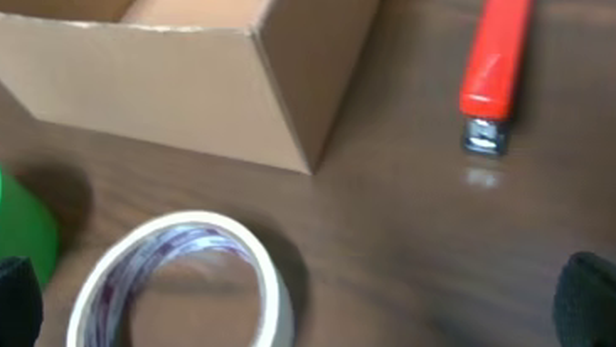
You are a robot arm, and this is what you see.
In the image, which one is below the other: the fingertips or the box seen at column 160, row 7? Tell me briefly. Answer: In the image, the fingertips are below the box seen at column 160, row 7.
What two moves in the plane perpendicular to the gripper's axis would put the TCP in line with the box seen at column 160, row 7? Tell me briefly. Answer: Go 9.8cm left and 3.3cm down.
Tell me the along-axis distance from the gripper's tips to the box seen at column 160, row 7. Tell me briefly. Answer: About 31.6cm along the axis.
